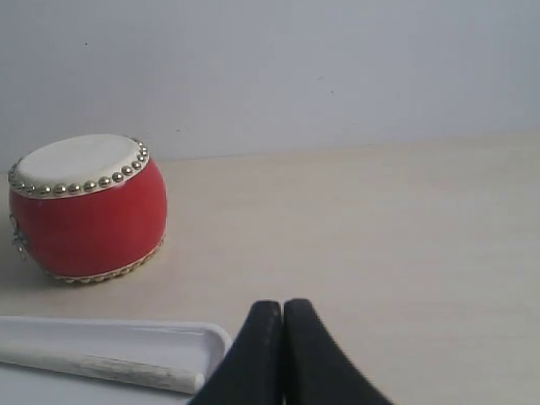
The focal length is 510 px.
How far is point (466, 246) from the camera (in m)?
0.48
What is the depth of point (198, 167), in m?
0.68
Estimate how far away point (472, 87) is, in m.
0.67
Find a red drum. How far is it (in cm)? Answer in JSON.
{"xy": [87, 203], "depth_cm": 42.1}
